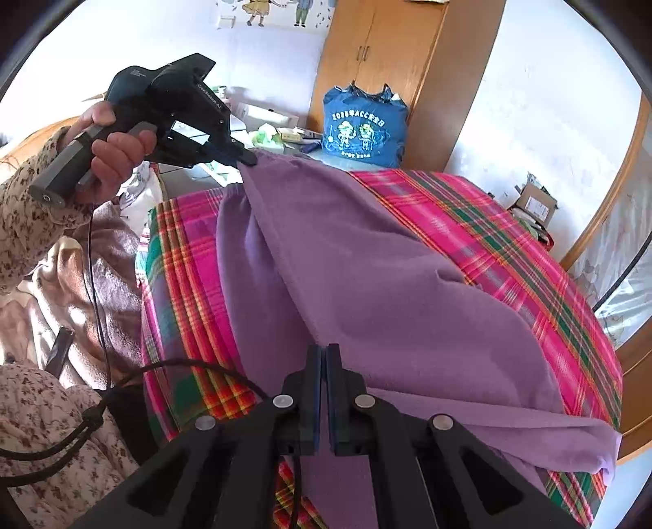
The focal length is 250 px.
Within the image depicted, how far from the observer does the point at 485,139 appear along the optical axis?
124.4 cm

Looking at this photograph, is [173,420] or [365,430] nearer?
[365,430]

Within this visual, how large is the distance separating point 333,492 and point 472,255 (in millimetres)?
385

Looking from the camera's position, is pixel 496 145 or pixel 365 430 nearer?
pixel 365 430

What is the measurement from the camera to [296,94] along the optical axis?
145.3cm

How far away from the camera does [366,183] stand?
0.43m

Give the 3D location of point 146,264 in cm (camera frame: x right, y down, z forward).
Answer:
(-21.6, -2.5, 24.9)

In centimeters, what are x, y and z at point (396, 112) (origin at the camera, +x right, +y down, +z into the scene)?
(26.3, -63.0, 73.4)

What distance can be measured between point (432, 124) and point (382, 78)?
408mm

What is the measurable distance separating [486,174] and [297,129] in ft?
4.30

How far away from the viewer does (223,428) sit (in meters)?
0.07

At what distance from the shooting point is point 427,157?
1403 millimetres

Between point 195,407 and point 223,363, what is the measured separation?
43 millimetres

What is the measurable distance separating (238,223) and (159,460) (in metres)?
0.27

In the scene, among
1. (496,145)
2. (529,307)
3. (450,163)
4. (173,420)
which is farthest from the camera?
(450,163)

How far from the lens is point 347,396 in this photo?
0.08 m

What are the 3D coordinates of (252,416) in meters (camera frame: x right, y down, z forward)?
(-0.022, 0.041, 0.069)

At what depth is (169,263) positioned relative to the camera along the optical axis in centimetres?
23.6

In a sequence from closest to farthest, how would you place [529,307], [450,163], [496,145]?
[529,307], [496,145], [450,163]

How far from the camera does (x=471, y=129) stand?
129.1 centimetres

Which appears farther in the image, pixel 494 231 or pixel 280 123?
pixel 280 123

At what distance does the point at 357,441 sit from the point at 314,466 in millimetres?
101

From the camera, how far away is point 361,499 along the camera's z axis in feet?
0.40
